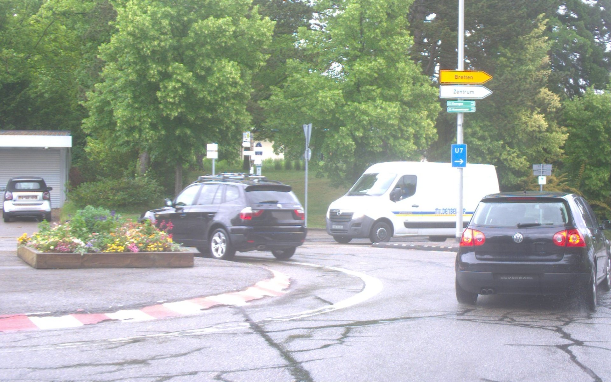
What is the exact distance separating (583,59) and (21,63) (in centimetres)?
3517

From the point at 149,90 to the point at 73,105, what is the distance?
1067 inches

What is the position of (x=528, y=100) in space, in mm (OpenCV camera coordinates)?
(9141, -3503, 44376)

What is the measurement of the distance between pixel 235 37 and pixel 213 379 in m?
27.9

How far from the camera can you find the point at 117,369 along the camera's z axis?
355 inches

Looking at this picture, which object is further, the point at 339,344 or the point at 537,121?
the point at 537,121

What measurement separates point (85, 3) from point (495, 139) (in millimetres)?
21015

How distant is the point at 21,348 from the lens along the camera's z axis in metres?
10.1

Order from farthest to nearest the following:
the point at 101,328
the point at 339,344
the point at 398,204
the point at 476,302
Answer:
the point at 398,204 > the point at 476,302 > the point at 101,328 > the point at 339,344

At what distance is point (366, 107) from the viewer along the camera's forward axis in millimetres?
39731

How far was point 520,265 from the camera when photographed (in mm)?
12890

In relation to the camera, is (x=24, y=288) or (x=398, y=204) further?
(x=398, y=204)

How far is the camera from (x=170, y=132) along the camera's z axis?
36306 mm

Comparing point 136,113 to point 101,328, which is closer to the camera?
point 101,328

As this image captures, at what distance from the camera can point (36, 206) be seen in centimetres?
3823

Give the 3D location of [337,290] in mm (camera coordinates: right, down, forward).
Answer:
(496, 1488, 15805)

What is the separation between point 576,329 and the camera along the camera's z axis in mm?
11940

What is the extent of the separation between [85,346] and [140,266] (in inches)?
276

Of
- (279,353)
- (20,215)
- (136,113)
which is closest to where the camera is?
(279,353)

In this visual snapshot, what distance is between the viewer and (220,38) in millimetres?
35989

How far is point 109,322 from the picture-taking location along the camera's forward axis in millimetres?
11997

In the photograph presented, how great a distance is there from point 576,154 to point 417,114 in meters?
16.0

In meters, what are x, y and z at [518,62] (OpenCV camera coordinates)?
(9.06, -5.24, 46.03)
